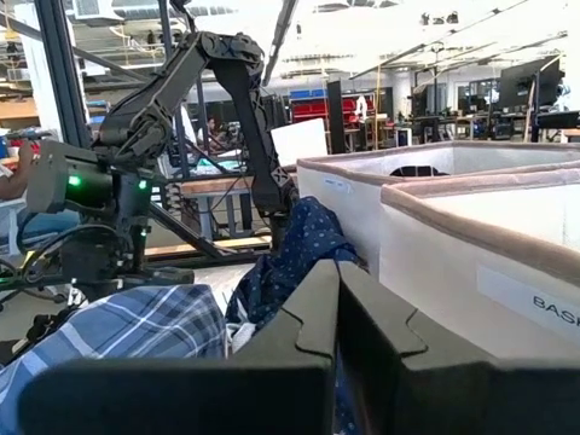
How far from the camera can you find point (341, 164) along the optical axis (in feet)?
1.966

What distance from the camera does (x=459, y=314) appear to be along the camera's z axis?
0.534ft

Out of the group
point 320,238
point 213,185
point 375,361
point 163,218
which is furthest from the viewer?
point 213,185

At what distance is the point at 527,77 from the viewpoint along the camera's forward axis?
3862 millimetres

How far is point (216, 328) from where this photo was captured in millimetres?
194

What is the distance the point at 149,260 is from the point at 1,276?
310 millimetres

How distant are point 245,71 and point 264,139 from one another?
118mm

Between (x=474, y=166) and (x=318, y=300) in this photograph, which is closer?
(x=318, y=300)

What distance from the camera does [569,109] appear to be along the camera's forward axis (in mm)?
3918

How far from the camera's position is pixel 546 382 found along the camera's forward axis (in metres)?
0.034

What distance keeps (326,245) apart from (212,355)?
0.682 feet

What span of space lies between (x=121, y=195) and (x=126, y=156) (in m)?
0.046

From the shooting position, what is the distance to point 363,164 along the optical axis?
61.0 cm

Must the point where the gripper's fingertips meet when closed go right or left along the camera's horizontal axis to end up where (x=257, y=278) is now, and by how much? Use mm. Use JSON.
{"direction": "left", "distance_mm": 50}

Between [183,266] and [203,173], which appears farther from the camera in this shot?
[203,173]

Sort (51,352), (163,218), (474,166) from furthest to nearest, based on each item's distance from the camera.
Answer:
(163,218) > (474,166) > (51,352)

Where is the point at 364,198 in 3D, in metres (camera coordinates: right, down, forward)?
(0.072, -0.018, 0.379)

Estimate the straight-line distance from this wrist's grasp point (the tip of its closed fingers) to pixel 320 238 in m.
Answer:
0.284

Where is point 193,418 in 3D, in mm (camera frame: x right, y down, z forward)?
(-9, 18, 35)

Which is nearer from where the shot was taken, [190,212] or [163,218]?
[163,218]

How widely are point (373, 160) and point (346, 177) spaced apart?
0.733 ft

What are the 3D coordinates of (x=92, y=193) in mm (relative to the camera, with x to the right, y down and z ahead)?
(-218, -26, 432)

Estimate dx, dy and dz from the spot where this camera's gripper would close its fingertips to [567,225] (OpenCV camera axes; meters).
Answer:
(0.173, -0.014, 0.147)

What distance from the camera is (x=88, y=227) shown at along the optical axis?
447 millimetres

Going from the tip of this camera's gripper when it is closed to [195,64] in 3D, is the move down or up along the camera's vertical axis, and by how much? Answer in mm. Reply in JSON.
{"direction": "up", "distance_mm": 234}

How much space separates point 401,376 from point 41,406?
4.6cm

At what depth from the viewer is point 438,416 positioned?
0.048 m
